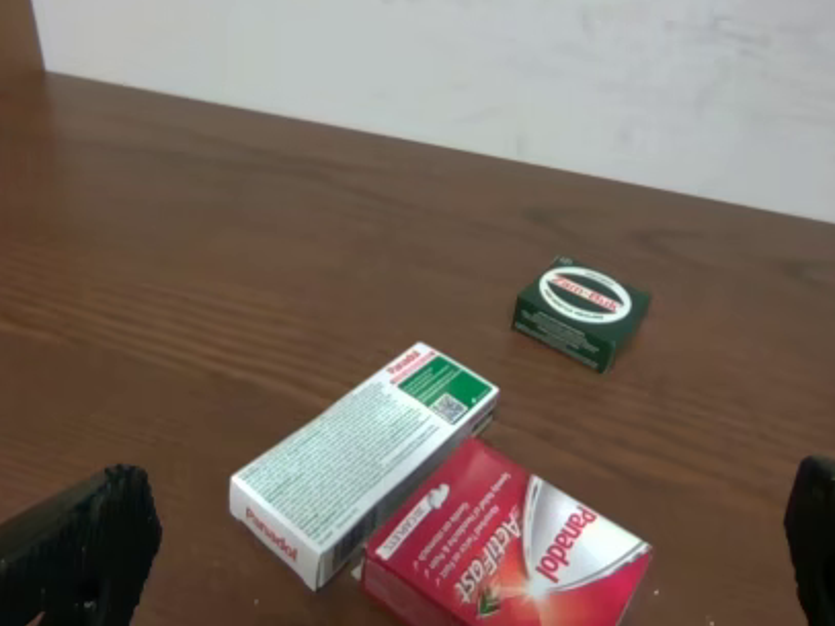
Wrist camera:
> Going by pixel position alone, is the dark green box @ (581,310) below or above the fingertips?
above
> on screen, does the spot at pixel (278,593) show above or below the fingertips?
below
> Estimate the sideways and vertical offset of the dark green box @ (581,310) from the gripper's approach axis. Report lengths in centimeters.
right: 7.2 centimeters, then down: 12.3 centimeters
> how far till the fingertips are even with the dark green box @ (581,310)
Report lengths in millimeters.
~262 millimeters
